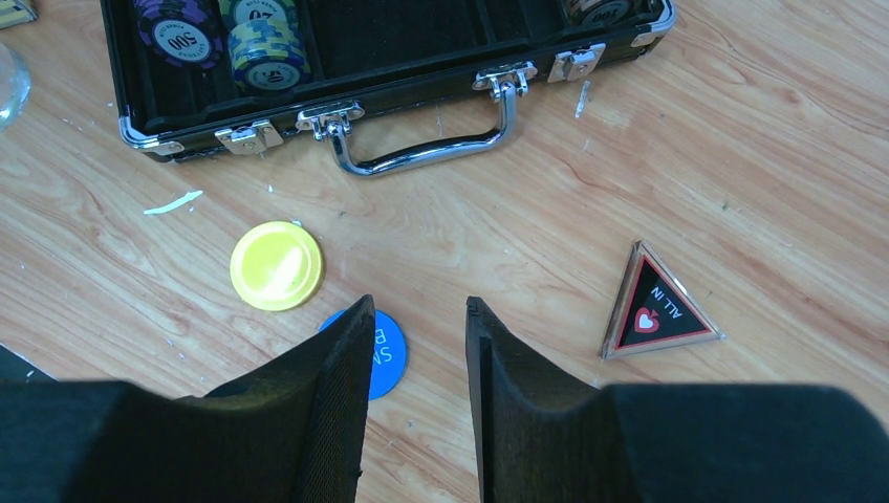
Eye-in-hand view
forward distance from fingertips along the tool axis to the yellow disc at pixel (276,267): 2.8 inches
forward distance from fingertips along the tool axis to the blue disc at pixel (390,346): 1.4 inches
forward distance from fingertips along the tool axis to the triangle: 2.0 inches
forward distance from fingertips along the tool axis to the case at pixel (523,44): 6.0 inches
the yellow disc at pixel (276,267) L/R of the gripper: Left
left or right from the gripper to the blue disc at pixel (390,346): Left
the case L-R distance from jaws: Right 1.9 inches
